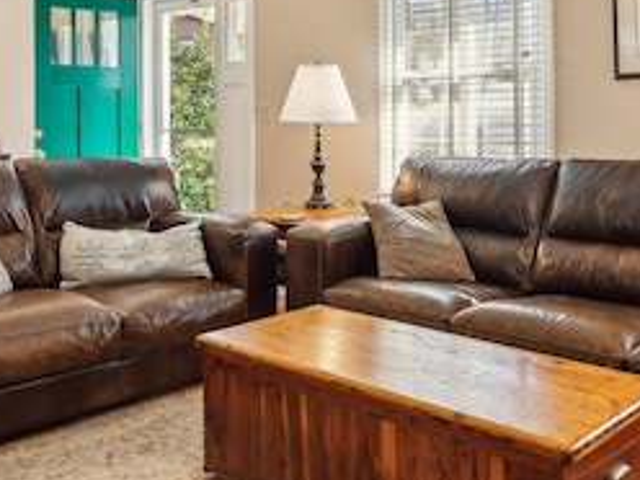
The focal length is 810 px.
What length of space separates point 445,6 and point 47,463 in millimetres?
3014

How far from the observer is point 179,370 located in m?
3.35

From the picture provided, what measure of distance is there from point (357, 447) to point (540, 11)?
105 inches

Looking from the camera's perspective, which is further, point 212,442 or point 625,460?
point 212,442

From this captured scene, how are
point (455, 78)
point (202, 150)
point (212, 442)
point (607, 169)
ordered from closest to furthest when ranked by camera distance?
point (212, 442), point (607, 169), point (455, 78), point (202, 150)

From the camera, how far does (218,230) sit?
11.7ft

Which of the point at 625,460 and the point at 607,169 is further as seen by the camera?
the point at 607,169

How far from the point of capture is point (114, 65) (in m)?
6.20

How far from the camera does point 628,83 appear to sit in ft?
12.4

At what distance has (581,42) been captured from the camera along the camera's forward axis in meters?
3.91

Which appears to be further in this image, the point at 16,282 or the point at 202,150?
the point at 202,150

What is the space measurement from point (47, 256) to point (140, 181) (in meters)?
0.62

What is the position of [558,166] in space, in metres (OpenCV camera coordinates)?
(1.02, -0.33, 3.50)

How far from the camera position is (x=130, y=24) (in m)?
6.24

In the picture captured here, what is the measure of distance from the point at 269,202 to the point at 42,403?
272 centimetres

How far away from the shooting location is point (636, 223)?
10.4 feet

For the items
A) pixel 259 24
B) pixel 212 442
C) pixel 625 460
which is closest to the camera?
pixel 625 460

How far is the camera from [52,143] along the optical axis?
19.5 ft

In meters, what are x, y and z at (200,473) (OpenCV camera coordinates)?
(-0.39, 0.72, 2.67)

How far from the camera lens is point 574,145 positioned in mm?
4008

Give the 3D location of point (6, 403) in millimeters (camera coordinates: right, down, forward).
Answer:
(-1070, 544, 2806)

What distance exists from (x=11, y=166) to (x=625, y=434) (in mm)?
2746

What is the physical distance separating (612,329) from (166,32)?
4.72 metres
